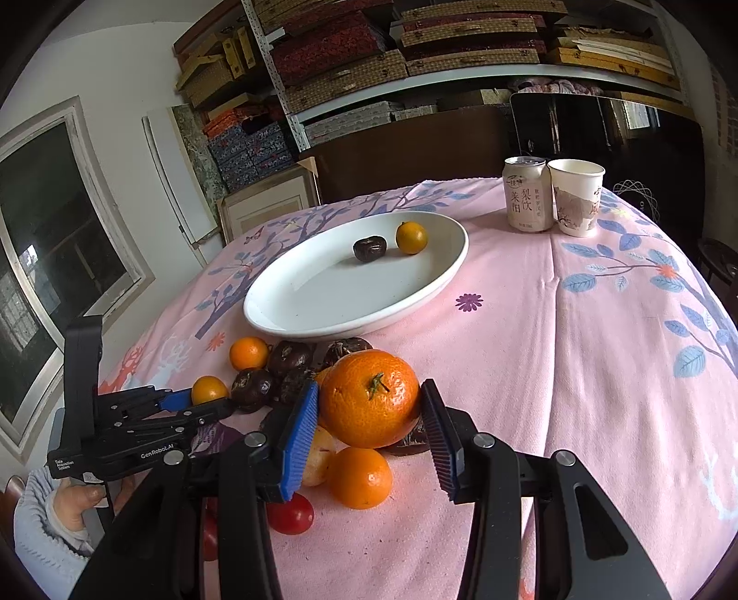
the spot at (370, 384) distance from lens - 11 centimetres
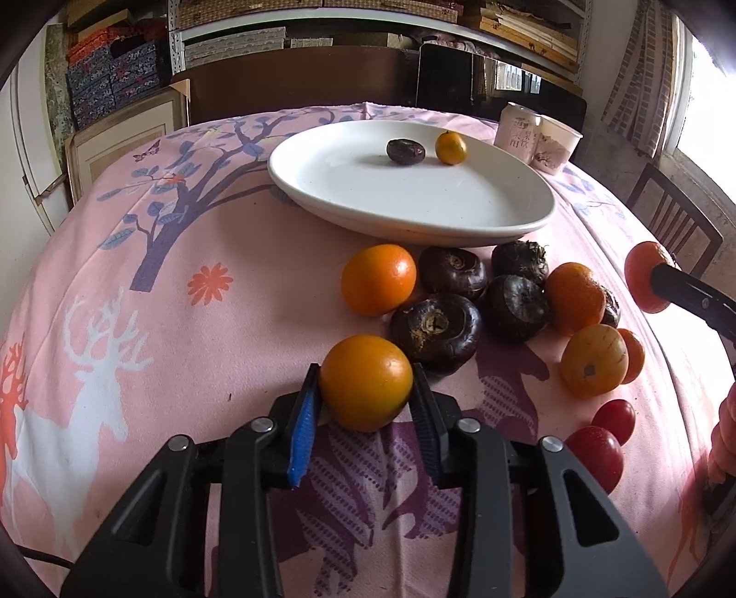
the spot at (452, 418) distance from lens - 8 centimetres
